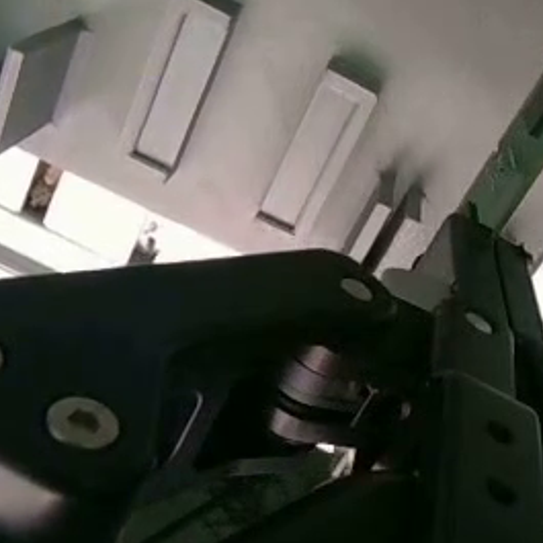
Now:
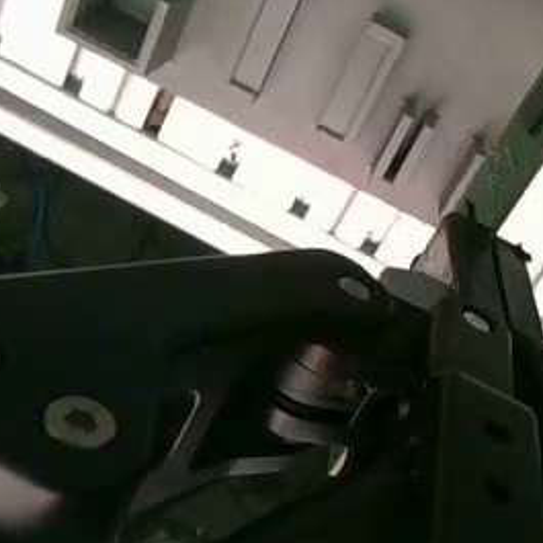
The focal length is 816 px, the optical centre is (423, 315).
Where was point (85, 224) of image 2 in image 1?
hidden
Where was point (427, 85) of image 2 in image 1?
[409, 155]
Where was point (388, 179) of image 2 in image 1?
hidden
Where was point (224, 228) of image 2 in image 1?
hidden
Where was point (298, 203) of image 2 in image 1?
hidden
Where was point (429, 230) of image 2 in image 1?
hidden
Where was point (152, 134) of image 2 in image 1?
[36, 217]
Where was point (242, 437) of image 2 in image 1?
on the gripper
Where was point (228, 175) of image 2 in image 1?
hidden
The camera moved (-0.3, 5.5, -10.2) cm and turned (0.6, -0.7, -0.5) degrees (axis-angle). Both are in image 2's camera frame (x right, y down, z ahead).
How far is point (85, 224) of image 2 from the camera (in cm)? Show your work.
In image 1: hidden, so can't triangulate
Estimated depth ≈ 130.0 cm
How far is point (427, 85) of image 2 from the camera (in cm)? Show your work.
In image 1: (409, 155)
Lens distortion: small
Without the rotation = (409, 155) rotated by (-0.6, 0.7, 0.5) degrees = (420, 164)
Shift in y = 164 − 85 = 79 px
Pixels from centre = 164 − 315 = -151 px
Depth = (focal length × move down − pixels from centre × move ahead) / shift = (816 × 5.5 − (-151) × (-10.2)) / 79 = (4488 − 1540.2) / 79 = 2947.8 / 79 = 37.3 cm
